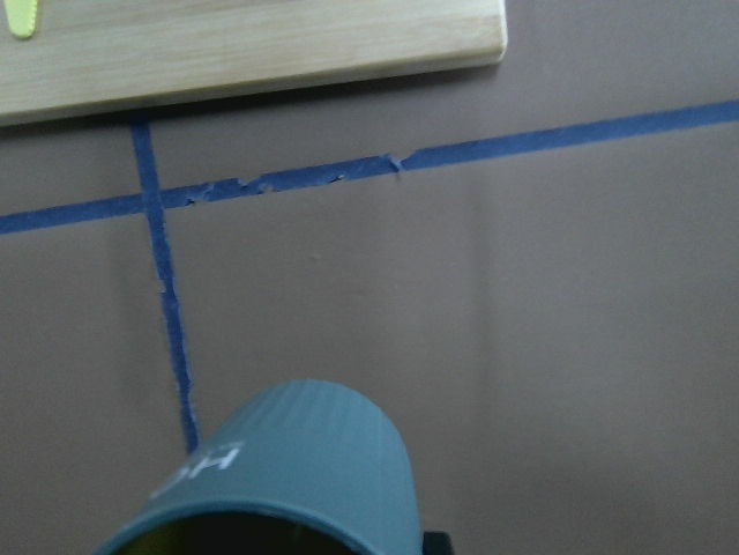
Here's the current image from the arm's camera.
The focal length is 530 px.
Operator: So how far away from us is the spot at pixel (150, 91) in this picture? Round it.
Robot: 27 cm
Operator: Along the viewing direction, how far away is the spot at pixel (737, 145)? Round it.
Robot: 26 cm
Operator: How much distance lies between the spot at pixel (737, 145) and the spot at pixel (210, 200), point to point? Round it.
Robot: 27 cm
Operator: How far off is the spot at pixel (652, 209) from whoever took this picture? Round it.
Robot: 27 cm
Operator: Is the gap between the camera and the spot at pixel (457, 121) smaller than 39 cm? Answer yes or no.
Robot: Yes
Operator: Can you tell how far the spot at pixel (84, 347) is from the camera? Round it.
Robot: 29 cm
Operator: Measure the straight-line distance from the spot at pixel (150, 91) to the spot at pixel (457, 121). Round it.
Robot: 15 cm
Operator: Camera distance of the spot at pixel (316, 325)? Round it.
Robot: 28 cm
